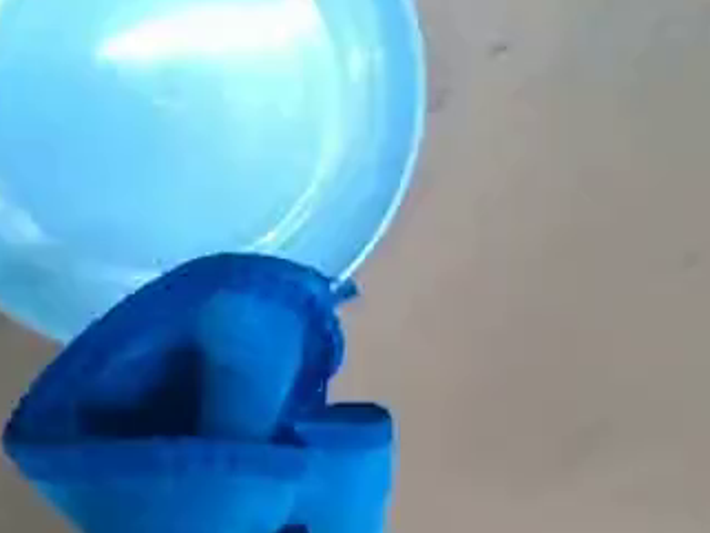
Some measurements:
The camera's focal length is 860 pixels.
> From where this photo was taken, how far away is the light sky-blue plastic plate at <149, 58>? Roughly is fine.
Somewhere near 0.32 m.
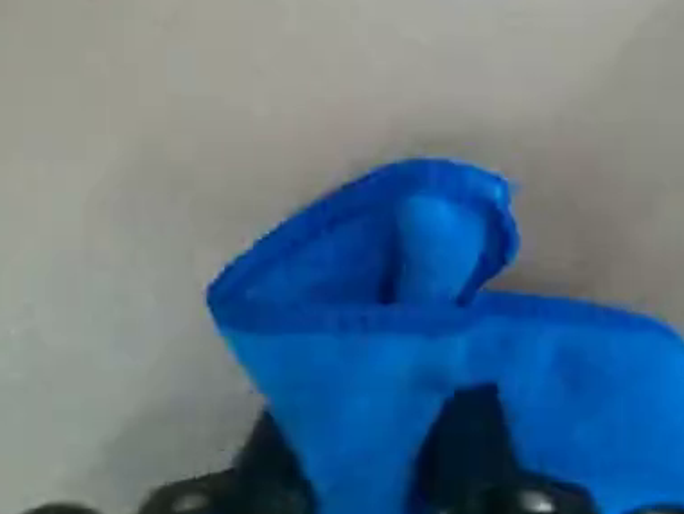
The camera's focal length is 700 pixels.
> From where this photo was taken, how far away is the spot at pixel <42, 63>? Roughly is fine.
Somewhere near 0.17 m.
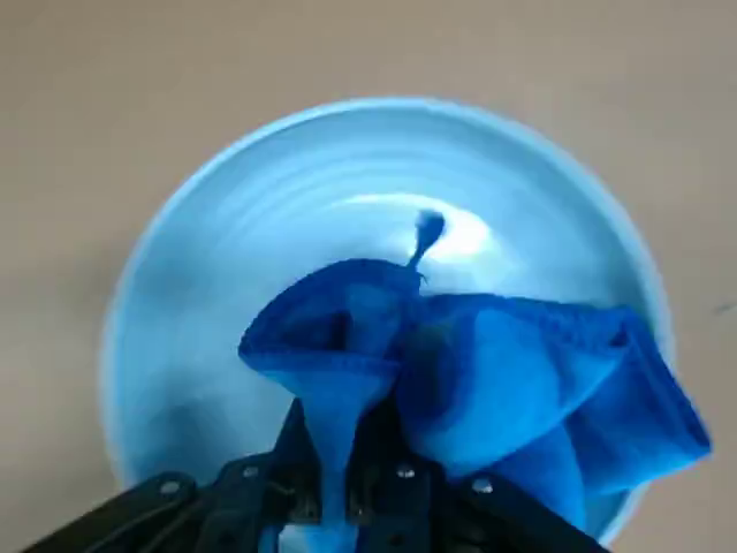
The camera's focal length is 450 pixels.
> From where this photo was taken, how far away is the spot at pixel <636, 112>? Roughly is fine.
Somewhere near 0.17 m.
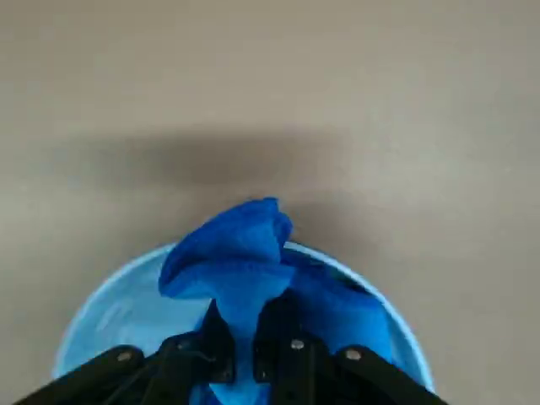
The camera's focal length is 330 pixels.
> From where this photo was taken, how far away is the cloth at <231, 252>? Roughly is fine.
Somewhere near 0.14 m.
